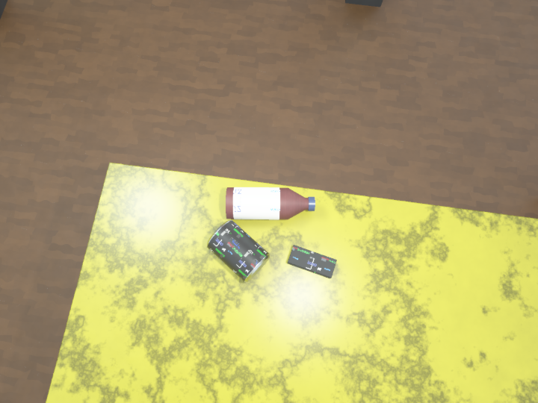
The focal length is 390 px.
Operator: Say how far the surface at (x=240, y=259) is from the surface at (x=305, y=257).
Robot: Approx. 13.9 centimeters
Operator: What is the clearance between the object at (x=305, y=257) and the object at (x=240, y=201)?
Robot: Approx. 5.3 centimeters
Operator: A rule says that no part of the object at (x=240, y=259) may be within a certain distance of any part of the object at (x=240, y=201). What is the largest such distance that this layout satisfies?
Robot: Approx. 0.5 centimeters
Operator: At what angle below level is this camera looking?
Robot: Approx. 74 deg
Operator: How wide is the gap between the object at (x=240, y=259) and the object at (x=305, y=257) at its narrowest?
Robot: Approx. 3.8 centimeters
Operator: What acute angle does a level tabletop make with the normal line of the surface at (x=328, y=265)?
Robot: Approx. 90 deg
